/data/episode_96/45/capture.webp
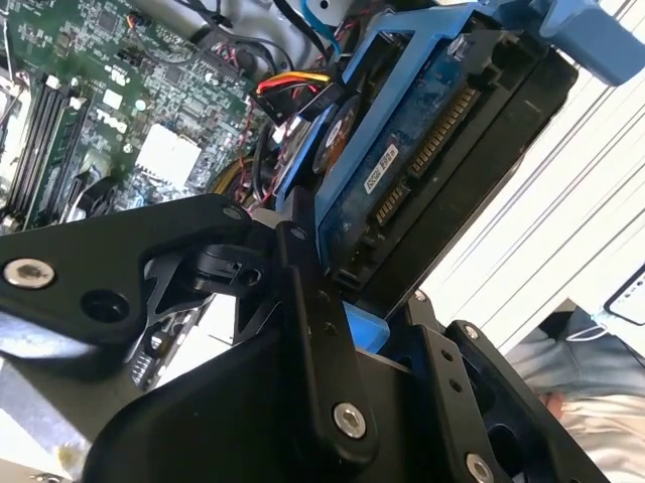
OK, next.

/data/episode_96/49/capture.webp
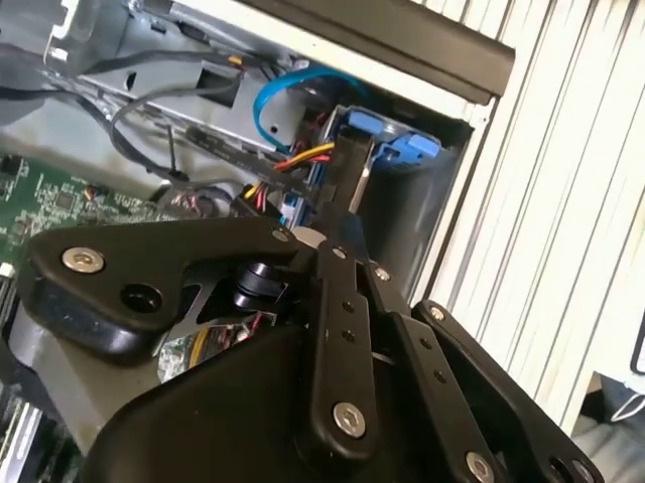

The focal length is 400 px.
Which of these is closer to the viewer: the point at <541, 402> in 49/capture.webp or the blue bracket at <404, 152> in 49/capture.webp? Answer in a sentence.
Between the point at <541, 402> in 49/capture.webp and the blue bracket at <404, 152> in 49/capture.webp, the one closer to the camera is the blue bracket at <404, 152> in 49/capture.webp.

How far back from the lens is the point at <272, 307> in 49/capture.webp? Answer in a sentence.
The point at <272, 307> in 49/capture.webp appears at a camera distance of 10.9 centimetres.

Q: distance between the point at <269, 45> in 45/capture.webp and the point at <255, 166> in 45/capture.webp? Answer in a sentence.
The direct distance between the point at <269, 45> in 45/capture.webp and the point at <255, 166> in 45/capture.webp works out to 10.7 centimetres.

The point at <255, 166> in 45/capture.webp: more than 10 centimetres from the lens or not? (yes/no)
yes

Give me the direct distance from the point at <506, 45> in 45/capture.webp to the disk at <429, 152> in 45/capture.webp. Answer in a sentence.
Measured in 3D, the distance from the point at <506, 45> in 45/capture.webp to the disk at <429, 152> in 45/capture.webp is 2.8 centimetres.

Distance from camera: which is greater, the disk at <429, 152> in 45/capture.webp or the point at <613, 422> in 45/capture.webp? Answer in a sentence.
Of the disk at <429, 152> in 45/capture.webp and the point at <613, 422> in 45/capture.webp, the more distant from the viewpoint is the point at <613, 422> in 45/capture.webp.

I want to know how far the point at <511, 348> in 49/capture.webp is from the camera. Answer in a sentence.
The point at <511, 348> in 49/capture.webp lies at roughly 40.6 centimetres from the camera.

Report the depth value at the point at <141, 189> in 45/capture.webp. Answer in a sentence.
The point at <141, 189> in 45/capture.webp sits 36.9 centimetres from the camera.

